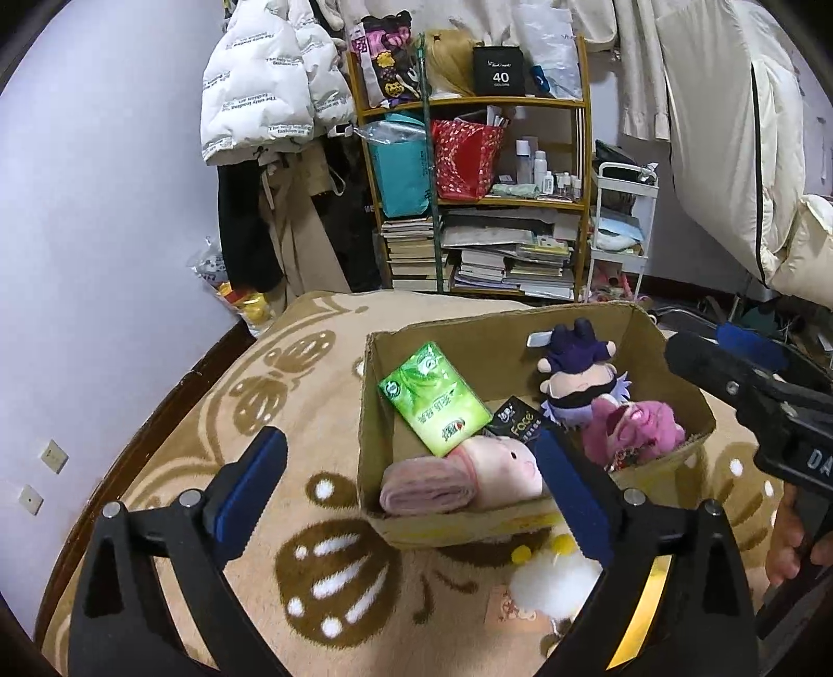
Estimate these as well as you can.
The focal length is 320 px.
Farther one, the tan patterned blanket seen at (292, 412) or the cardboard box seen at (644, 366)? the tan patterned blanket
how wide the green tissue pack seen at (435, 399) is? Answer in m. 0.072 metres
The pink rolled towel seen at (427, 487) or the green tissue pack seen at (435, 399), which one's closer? the pink rolled towel
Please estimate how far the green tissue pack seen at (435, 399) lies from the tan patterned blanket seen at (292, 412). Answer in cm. 18.8 centimetres
